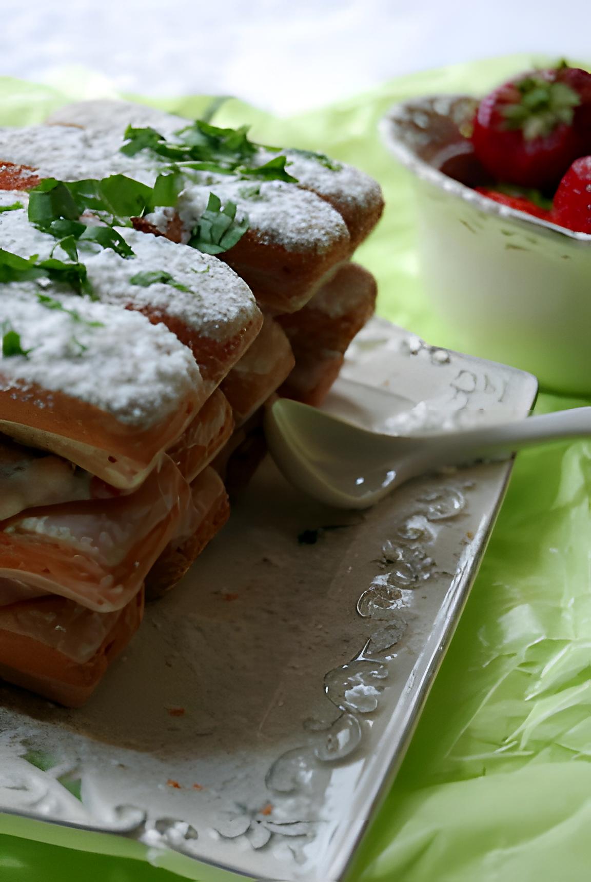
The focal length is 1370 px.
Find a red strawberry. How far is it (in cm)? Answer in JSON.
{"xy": [516, 202], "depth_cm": 44.9}
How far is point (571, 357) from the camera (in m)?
0.450
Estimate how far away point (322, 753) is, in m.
0.314
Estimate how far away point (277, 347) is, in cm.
37.5
